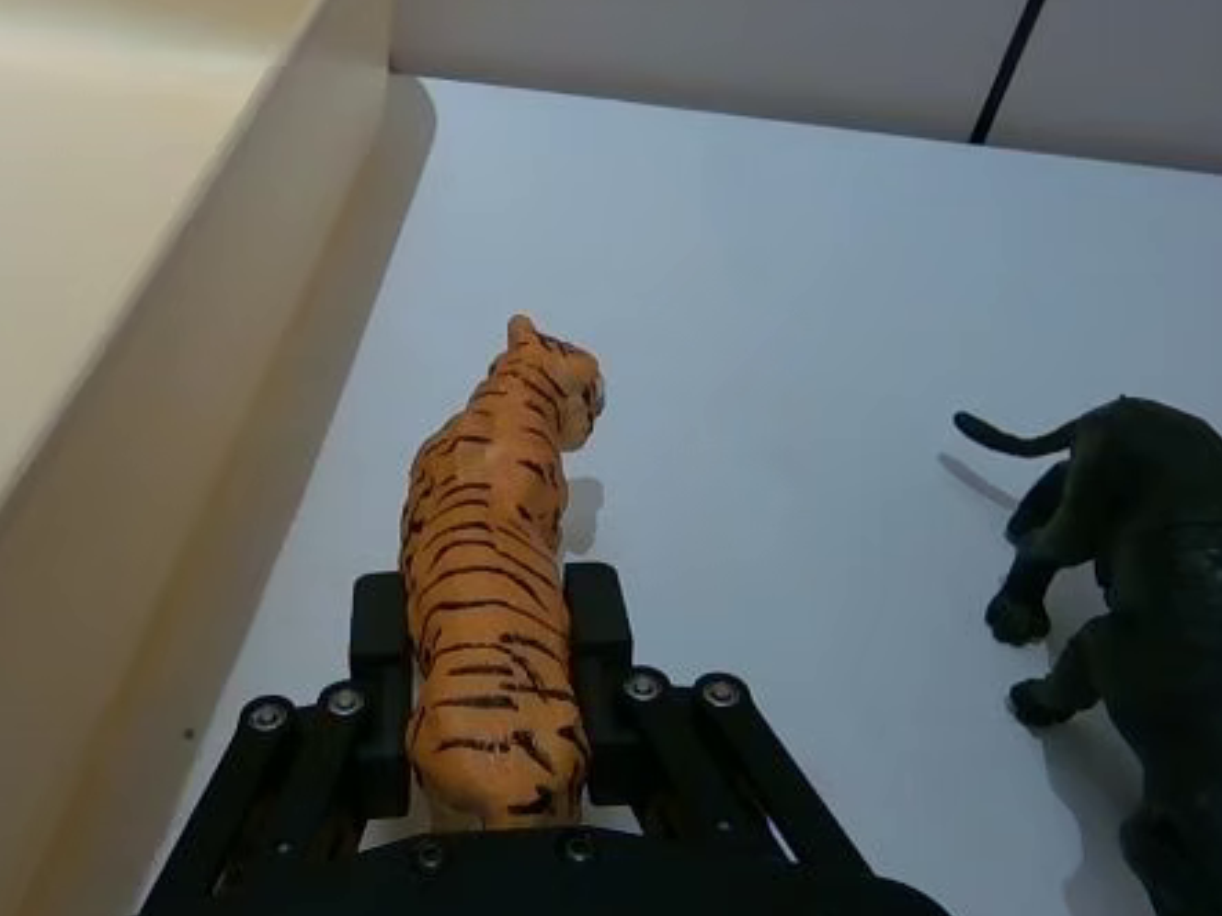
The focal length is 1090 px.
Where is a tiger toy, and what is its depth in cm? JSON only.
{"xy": [492, 594], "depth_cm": 15.5}
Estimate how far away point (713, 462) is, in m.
0.232
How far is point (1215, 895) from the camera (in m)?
0.137
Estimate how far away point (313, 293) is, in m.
0.259
